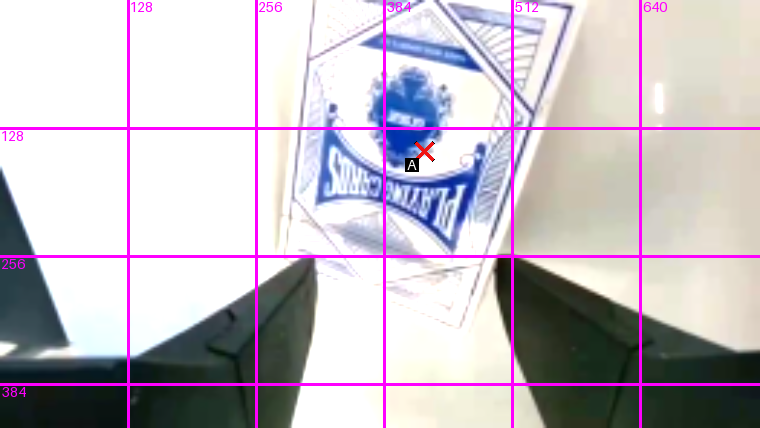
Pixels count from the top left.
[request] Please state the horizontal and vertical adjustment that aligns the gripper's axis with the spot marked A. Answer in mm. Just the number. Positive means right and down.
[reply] [1, -35]
